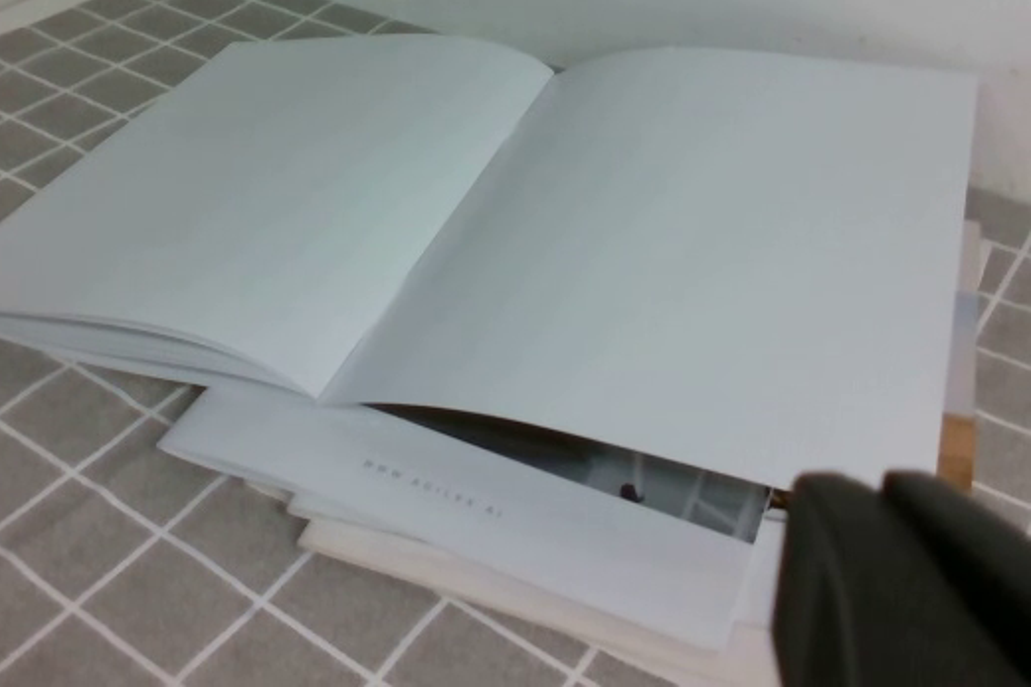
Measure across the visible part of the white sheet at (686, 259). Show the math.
True size ≈ 20.5 cm
Endpoints: (441, 232), (954, 290)
Apparent size = √((954 − 441)² + (290 − 232)²) = 516 px
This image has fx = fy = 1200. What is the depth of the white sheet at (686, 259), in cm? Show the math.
Depth = focal length × true size ÷ apparent size = 1200 × 20.5 ÷ 516 = 47.7 cm
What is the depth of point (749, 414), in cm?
41.6
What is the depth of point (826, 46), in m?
0.63
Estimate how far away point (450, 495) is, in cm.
42.3
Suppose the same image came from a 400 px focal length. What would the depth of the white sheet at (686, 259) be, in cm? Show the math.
Depth = focal length × true size ÷ apparent size = 400 × 20.5 ÷ 516 = 15.9 cm
